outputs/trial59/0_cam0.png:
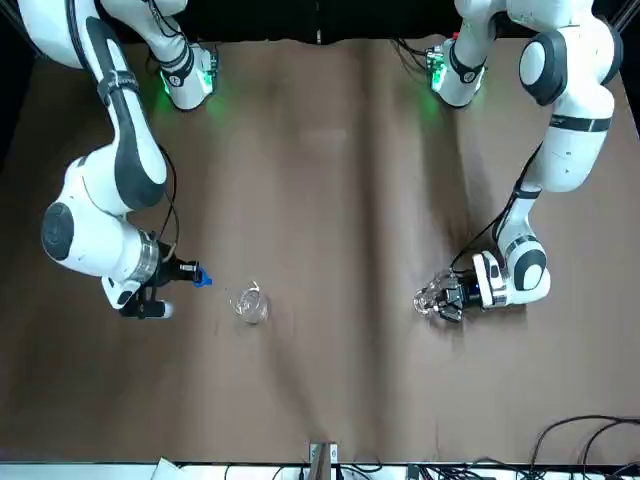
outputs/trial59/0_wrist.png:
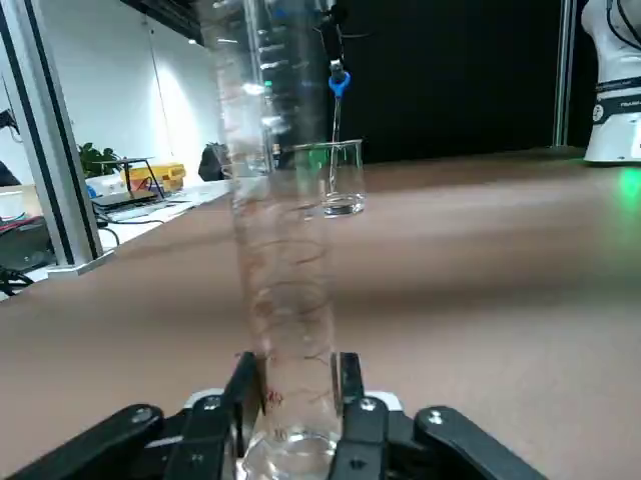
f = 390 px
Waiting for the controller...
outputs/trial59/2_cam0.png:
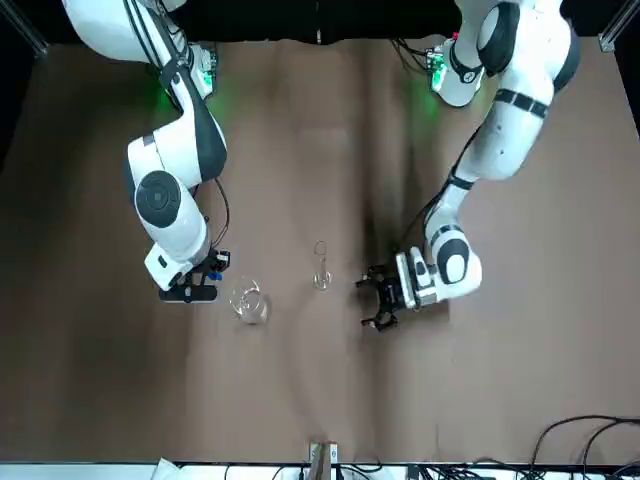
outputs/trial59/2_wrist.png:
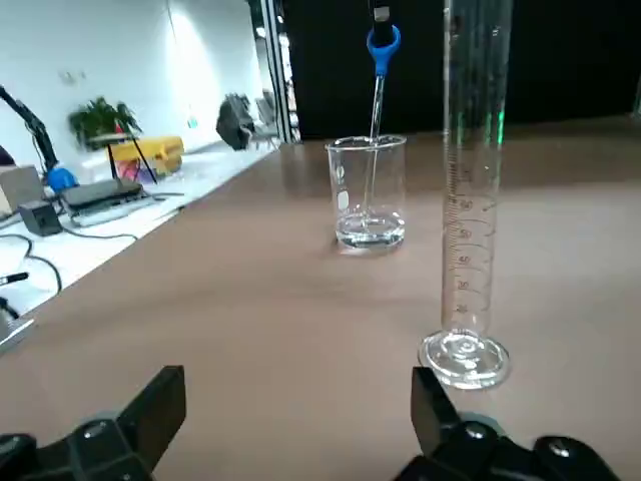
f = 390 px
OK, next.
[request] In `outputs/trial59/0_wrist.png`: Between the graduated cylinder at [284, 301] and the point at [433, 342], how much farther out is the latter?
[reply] 4.6 inches
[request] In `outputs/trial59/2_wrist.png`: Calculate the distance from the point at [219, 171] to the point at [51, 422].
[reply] 34.2 inches
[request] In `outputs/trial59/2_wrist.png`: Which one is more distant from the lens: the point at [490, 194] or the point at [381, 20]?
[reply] The point at [381, 20]
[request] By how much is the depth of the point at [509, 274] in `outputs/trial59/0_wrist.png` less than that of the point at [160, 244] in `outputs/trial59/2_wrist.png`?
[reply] 8.7 inches
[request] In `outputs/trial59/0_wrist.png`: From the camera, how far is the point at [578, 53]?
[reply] 56.0 inches
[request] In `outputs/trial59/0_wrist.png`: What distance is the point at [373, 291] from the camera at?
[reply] 13.4 inches
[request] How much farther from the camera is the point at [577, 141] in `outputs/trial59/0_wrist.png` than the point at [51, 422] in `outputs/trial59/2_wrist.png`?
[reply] 48.6 inches
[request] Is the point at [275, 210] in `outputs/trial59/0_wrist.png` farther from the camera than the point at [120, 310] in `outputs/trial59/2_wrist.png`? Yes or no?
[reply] No
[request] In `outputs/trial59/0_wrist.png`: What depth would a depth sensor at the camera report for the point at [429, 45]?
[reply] 57.9 inches
